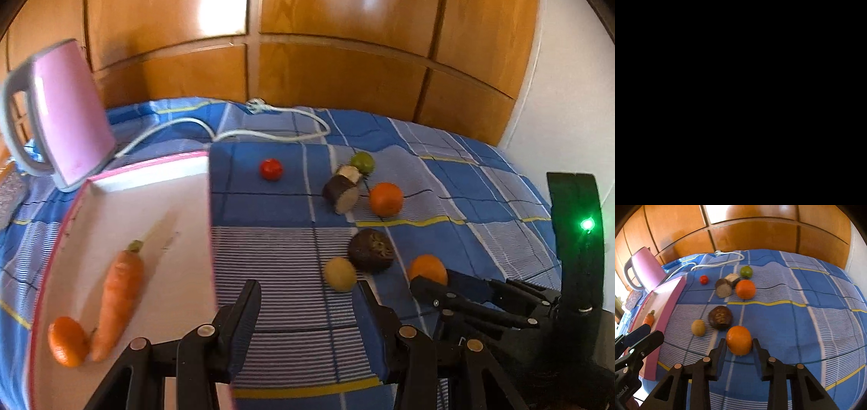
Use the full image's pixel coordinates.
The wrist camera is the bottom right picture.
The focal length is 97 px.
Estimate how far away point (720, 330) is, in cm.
15.6
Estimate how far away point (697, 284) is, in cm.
26.0
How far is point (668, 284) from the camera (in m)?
0.264
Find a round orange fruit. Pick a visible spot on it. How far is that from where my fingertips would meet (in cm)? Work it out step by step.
Where the fingertips would meet: pixel (739, 341), depth ≈ 12.9 cm
Round orange fruit: pixel (739, 342), depth ≈ 10.7 cm
Ahead = object depth − fingertip depth = 10.7 − 12.9 = -2.2 cm
Right of the fingertips ≈ -0.1 cm
Down from the fingertips ≈ -0.6 cm
Total distance = √(ahead² + right² + down²) = √((-2.2)² + (-0.1)² + (-0.6)²) = 2.3 cm
